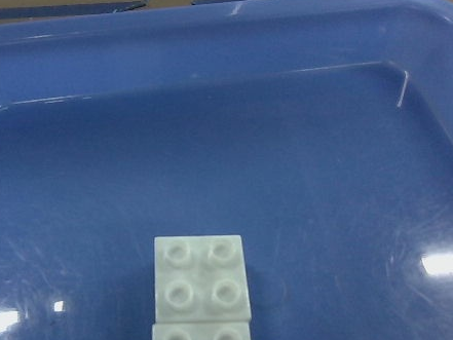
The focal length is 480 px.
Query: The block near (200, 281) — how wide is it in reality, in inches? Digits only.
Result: 1.3
